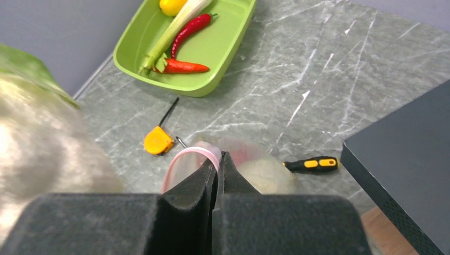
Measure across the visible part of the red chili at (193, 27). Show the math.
Actual size ≈ 13.9 cm
Edges: (171, 51), (208, 13)
Apparent size = sqrt((208 - 171)^2 + (51 - 13)^2) = 53 px
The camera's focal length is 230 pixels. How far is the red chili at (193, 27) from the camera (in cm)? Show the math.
Distance = focal length * actual size / apparent size = 230 * 13.9 / 53 = 60.3 cm
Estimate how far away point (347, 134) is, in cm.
45.9
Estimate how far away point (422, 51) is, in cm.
49.0
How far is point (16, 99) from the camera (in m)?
0.104
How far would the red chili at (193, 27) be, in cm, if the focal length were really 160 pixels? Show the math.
Distance = focal length * actual size / apparent size = 160 * 13.9 / 53 = 42.0 cm
